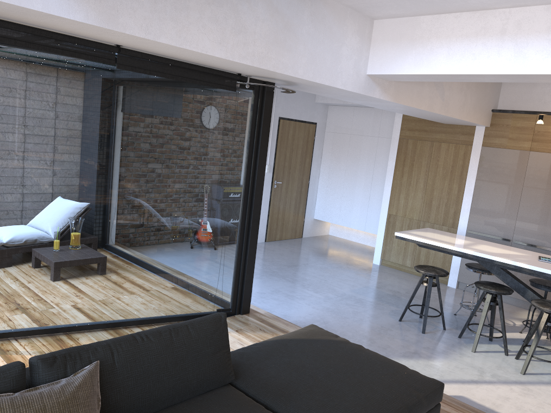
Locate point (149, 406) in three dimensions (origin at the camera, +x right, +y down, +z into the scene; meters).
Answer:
(-0.54, 0.86, 2.06)

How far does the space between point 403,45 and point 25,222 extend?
316 centimetres

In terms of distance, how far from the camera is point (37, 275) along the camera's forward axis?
3450 mm

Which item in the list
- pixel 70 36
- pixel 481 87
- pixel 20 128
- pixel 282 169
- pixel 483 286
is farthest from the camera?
pixel 282 169

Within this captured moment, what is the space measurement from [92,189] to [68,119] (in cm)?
52

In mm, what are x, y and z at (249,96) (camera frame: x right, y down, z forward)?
(-216, -910, 4009)

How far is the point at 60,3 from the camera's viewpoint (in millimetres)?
2269

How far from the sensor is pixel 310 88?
4203 mm

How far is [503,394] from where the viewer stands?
12.5 feet

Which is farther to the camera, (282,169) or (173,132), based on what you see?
(282,169)

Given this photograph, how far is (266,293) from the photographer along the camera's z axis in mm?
5603

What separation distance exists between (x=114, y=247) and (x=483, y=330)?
3.95 metres

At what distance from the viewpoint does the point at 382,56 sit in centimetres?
404

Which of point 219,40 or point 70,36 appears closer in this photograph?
point 70,36

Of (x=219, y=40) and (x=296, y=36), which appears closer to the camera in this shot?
(x=219, y=40)

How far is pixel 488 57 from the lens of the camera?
3.46 meters

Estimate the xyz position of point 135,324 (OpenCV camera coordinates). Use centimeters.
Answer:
(-112, 95, 386)

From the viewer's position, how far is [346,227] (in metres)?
9.31

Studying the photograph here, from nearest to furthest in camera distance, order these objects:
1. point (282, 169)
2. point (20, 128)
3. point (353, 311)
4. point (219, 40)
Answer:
point (219, 40), point (20, 128), point (353, 311), point (282, 169)

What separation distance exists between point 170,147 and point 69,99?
0.79 metres

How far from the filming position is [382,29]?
4.03 meters

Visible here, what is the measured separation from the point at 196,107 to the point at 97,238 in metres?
1.26

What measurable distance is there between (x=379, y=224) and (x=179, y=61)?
4.99 m
